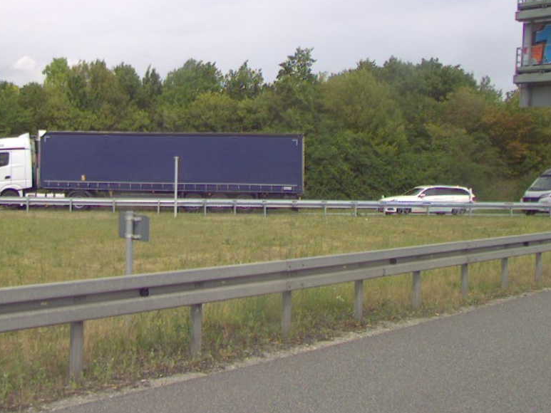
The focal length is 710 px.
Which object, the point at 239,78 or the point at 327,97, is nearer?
the point at 327,97

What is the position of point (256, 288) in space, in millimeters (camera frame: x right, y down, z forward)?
(-200, 742, 6872)

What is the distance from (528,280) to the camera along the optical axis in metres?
12.3

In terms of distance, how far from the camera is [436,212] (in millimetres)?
33217

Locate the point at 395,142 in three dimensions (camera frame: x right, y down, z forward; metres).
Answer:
(7.31, -3.96, 47.27)

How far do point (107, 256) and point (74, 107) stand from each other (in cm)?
3158

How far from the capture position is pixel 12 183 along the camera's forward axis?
3470cm

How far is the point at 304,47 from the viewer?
50.4 m

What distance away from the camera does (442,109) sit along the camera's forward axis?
53.6 m

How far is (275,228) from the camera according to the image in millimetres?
23032

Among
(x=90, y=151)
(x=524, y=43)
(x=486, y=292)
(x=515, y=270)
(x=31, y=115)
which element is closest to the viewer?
(x=486, y=292)

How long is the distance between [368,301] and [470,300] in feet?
4.30

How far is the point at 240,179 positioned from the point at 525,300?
88.4 feet

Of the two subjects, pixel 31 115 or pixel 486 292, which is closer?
pixel 486 292

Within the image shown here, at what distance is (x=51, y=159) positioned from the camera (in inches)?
1367

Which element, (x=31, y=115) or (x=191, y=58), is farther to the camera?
(x=191, y=58)

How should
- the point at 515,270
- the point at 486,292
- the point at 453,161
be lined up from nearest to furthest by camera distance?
1. the point at 486,292
2. the point at 515,270
3. the point at 453,161

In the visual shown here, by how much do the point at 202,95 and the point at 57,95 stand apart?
10.5m

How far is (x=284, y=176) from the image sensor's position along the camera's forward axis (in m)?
36.7

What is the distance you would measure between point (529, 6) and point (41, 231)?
92.9 feet

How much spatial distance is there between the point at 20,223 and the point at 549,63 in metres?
27.3

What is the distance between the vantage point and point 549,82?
39.6 m

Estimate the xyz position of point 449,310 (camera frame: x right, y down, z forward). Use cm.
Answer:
(206, 122, 938)
